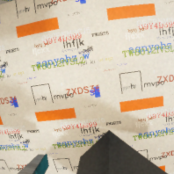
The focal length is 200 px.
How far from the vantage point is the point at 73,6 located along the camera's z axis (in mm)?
112

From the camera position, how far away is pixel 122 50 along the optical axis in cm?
11.6

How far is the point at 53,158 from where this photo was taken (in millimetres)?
145

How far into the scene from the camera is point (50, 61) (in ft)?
0.404

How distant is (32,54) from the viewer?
12.3 centimetres

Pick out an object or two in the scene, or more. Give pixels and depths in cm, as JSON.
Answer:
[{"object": "tray", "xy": [122, 69], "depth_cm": 11.9}]

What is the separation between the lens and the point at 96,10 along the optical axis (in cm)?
11.1

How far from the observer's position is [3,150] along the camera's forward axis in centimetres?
15.0
